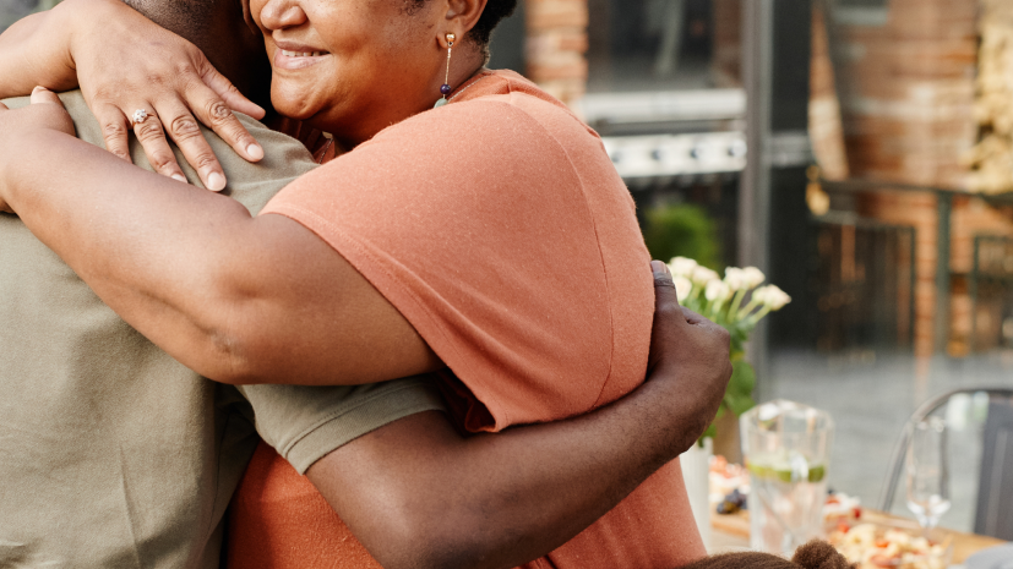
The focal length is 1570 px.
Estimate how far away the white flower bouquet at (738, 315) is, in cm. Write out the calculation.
Edges: (675, 256), (740, 415)
Real size: about 27.7 cm
Apparent size = sqrt((740 - 675)^2 + (415 - 256)^2) = 172 px
Depth = focal length * real size / apparent size = 1570 * 27.7 / 172 = 252.8 cm
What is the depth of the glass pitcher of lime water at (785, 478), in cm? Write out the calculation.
Edges: (788, 400), (774, 553)
Real size: about 25.4 cm
Apparent size = sqrt((788 - 774)^2 + (553 - 400)^2) = 154 px
Depth = focal length * real size / apparent size = 1570 * 25.4 / 154 = 258.9 cm
